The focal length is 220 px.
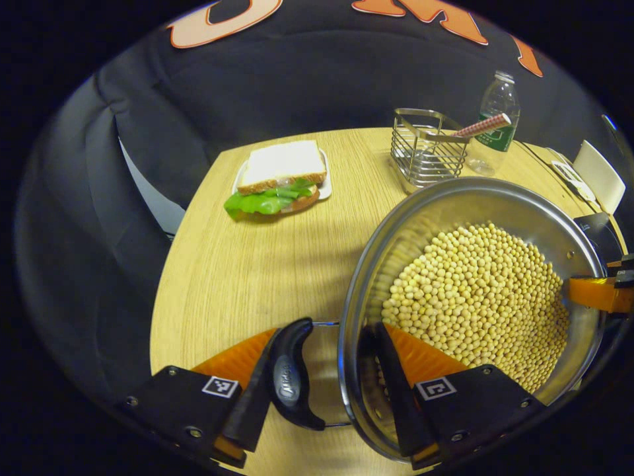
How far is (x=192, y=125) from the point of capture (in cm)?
47.3

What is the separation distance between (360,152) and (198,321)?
374mm

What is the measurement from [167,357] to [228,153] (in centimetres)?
46.8

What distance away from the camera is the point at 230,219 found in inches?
10.96

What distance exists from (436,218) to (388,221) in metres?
0.066

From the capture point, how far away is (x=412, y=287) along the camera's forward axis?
0.160m

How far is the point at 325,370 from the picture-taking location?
0.144 meters

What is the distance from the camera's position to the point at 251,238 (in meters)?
0.248

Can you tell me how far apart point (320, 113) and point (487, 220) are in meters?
0.478

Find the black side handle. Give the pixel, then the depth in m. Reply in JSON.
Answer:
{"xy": [288, 383], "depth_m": 0.082}

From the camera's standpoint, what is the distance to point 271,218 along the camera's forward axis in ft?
0.871

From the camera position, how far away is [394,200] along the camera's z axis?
0.253 metres

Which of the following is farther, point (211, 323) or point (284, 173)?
point (284, 173)

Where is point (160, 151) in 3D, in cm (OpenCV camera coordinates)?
(-47.1, -29.6, 45.2)

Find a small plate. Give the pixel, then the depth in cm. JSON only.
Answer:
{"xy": [325, 188], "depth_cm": 26.5}

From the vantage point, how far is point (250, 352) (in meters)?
0.102

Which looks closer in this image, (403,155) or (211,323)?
(211,323)

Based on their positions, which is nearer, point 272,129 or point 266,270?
point 266,270

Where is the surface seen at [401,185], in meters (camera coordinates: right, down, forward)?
(0.115, -0.082, 0.264)

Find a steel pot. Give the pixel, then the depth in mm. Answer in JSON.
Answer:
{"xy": [467, 188], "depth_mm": 140}
